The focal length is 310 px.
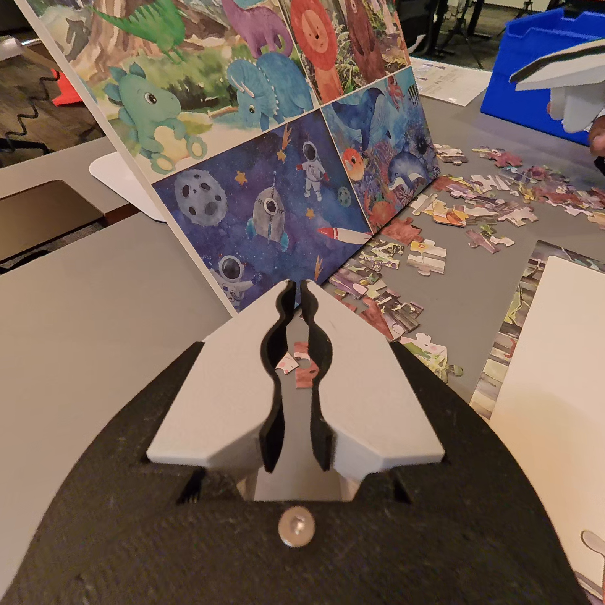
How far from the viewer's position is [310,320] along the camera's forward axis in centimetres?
12.7

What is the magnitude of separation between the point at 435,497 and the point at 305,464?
0.120 metres

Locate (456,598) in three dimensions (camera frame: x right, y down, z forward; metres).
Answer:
(0.021, 0.041, 0.041)

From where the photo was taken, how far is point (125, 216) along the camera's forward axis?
0.317m

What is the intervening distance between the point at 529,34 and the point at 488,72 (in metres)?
0.262

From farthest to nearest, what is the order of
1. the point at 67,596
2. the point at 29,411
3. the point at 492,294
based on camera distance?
1. the point at 492,294
2. the point at 29,411
3. the point at 67,596

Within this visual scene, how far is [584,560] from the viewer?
13.8 cm

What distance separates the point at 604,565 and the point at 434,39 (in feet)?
14.586

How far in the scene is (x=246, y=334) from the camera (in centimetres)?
10.0

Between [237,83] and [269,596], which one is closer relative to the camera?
[269,596]

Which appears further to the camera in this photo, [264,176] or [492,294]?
[492,294]

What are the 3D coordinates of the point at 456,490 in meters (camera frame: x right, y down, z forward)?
(0.030, 0.036, 0.057)

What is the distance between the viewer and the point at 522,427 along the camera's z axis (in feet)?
0.585

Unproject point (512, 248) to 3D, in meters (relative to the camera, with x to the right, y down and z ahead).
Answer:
(0.194, -0.048, 0.288)

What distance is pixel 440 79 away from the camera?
23.93 inches

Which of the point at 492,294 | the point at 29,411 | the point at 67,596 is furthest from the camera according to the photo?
the point at 492,294

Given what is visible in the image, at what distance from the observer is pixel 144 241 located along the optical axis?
27.9 centimetres

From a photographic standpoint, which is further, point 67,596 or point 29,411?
point 29,411

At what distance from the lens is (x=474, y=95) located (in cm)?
55.5

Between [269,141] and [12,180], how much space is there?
1.028ft

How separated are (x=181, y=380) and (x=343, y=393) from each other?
0.043 meters

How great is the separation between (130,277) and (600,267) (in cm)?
40.0

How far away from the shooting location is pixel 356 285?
0.248 meters
